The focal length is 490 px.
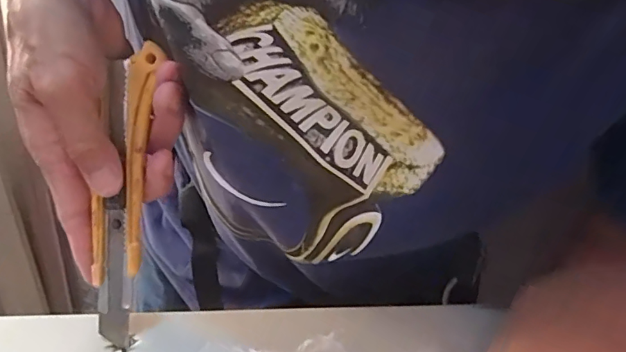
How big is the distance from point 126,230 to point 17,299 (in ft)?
3.595

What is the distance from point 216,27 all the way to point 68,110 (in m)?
0.082

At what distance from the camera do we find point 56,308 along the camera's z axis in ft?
4.098

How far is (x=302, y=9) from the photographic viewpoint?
0.192 meters

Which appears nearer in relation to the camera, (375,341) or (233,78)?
(233,78)

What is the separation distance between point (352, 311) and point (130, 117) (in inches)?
6.73

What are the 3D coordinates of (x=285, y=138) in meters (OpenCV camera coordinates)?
(-0.014, -0.018, 0.240)

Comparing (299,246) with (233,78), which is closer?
(233,78)

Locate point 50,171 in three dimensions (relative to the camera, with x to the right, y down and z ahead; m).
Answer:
(-0.138, -0.003, 0.242)

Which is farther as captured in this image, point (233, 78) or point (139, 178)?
point (139, 178)

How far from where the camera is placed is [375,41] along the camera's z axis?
18.2 centimetres

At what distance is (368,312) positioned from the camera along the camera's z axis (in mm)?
298

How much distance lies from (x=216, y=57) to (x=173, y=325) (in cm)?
16.0

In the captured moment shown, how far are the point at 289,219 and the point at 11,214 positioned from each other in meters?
1.038

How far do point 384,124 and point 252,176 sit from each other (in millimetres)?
75

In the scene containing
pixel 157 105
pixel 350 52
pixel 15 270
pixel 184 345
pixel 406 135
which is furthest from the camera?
pixel 15 270

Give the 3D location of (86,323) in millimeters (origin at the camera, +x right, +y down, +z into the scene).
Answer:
(-133, 87, 274)

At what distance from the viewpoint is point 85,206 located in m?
0.256

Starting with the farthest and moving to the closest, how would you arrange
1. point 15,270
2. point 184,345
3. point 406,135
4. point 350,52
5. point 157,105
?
point 15,270 > point 184,345 > point 157,105 > point 406,135 > point 350,52

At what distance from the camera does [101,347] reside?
0.265 m

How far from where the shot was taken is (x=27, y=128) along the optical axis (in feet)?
0.759

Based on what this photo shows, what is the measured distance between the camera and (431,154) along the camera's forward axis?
214 millimetres

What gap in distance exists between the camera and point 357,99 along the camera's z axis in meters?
0.211
